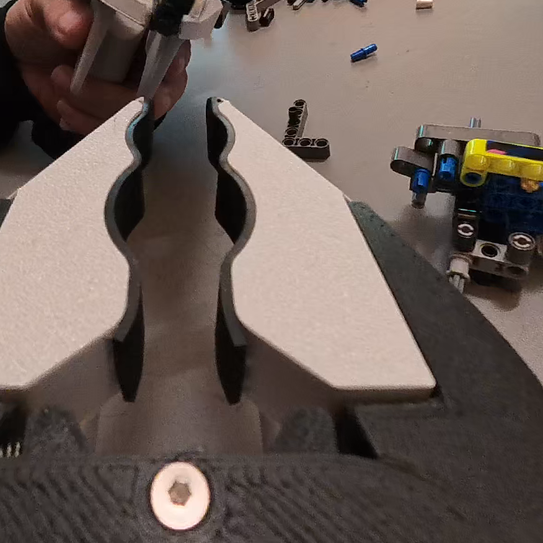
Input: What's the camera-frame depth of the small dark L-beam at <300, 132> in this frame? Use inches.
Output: 10.1in
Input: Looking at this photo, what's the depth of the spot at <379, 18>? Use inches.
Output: 12.5in
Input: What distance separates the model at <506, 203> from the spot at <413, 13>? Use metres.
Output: 0.192m
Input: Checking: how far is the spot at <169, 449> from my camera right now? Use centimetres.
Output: 17.9cm
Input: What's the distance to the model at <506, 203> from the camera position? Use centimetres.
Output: 18.7cm
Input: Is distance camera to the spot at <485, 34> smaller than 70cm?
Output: yes
